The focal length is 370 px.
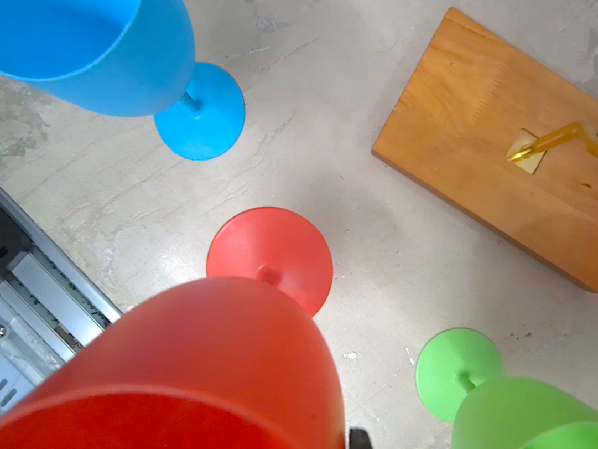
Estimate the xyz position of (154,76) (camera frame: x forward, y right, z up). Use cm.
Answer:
(18.9, -6.6, 6.4)

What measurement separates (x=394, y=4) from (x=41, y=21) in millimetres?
243

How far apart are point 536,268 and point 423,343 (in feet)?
0.366

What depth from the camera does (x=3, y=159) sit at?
0.347 meters

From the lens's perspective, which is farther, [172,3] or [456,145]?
[456,145]

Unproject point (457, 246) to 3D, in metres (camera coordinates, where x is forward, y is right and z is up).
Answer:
(0.298, 0.134, -0.018)

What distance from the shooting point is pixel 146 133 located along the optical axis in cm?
33.3

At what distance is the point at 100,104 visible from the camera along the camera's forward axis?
19.2 centimetres

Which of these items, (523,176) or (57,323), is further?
(57,323)

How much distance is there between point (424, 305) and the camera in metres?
0.300

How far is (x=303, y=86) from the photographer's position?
1.046ft

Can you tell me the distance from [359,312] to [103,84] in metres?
0.226

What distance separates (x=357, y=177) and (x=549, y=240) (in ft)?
0.521

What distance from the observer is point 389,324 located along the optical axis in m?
0.303

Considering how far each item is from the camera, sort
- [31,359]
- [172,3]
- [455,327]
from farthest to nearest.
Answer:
[31,359] → [455,327] → [172,3]

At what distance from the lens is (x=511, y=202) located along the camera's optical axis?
0.906 ft

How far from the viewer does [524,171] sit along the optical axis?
0.275 m

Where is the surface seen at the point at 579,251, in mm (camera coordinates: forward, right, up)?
(269, 221, -19)

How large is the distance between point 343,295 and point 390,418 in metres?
0.105

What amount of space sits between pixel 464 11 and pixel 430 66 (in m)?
0.065

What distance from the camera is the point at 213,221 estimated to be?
323 mm

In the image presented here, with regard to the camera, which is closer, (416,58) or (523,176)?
(523,176)

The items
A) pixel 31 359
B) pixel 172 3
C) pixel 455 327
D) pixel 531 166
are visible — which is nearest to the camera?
pixel 172 3
